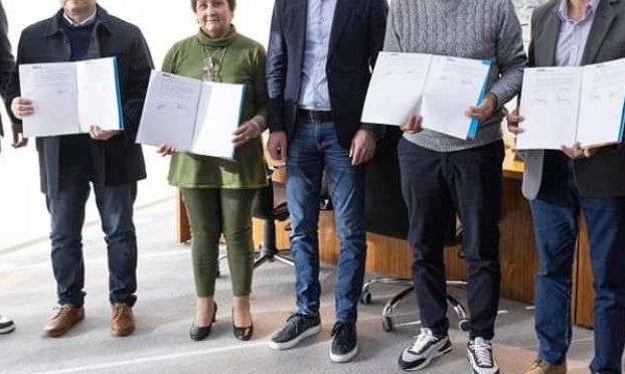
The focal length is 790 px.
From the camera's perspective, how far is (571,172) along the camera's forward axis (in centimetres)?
242

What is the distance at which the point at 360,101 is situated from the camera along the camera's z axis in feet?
9.29

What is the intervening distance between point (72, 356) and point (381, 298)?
1383 millimetres

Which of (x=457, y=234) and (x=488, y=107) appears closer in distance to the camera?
(x=488, y=107)

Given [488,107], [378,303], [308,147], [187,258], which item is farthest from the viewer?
[187,258]

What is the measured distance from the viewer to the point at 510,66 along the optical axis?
8.56ft

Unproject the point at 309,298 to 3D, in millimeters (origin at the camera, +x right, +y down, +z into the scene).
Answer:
(-11, 440, 3179)

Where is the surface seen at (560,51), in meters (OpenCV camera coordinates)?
(0.76, -0.41, 2.39)

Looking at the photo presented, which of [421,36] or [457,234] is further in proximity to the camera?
[457,234]

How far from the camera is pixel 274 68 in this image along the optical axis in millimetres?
2963

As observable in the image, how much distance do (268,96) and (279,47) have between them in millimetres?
189

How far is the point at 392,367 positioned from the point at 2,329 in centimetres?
162

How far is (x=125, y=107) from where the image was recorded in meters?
3.15

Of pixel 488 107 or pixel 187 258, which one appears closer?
pixel 488 107

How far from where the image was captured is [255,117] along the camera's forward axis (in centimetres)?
299

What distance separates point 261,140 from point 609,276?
141 cm

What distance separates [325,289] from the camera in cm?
390

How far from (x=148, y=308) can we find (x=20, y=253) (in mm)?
1356

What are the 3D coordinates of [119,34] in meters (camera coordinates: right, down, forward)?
(-0.75, -0.60, 3.11)

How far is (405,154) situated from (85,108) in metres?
1.22

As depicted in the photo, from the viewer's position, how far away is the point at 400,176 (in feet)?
10.4

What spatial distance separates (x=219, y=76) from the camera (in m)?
2.97

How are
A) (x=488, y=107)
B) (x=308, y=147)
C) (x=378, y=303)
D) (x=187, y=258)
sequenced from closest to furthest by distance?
(x=488, y=107) < (x=308, y=147) < (x=378, y=303) < (x=187, y=258)
